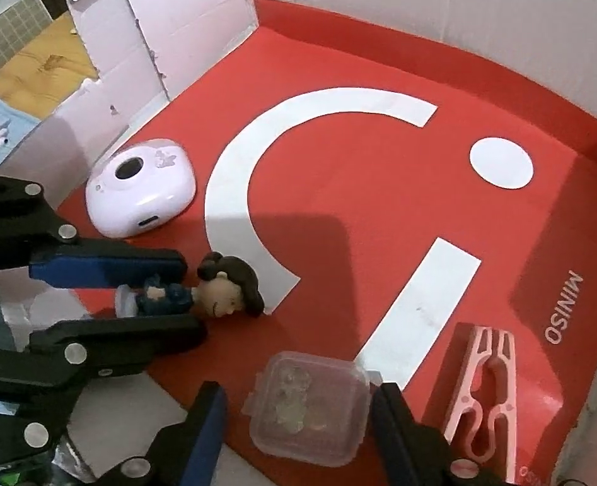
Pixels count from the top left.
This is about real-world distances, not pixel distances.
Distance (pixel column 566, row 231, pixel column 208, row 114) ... 7 inches.
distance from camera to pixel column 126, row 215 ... 6 inches.
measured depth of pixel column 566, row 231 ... 6 inches.
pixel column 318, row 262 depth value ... 6 inches.
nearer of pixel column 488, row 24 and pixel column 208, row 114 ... Pixel column 488, row 24.
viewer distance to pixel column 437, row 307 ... 5 inches.
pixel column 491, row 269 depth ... 6 inches.
